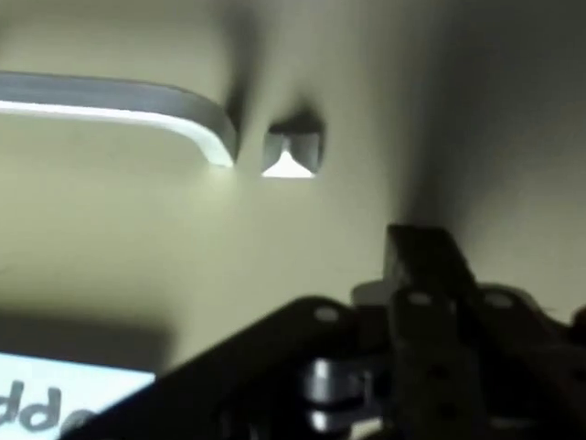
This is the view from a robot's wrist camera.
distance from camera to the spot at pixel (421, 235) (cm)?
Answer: 16.0 cm
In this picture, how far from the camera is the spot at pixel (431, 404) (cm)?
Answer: 9.1 cm
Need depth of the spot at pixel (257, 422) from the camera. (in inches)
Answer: 4.1 in
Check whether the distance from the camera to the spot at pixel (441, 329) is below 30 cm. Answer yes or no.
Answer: yes
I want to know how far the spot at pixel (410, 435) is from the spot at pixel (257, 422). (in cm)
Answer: 3.0 cm
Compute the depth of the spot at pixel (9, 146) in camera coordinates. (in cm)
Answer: 28.4 cm
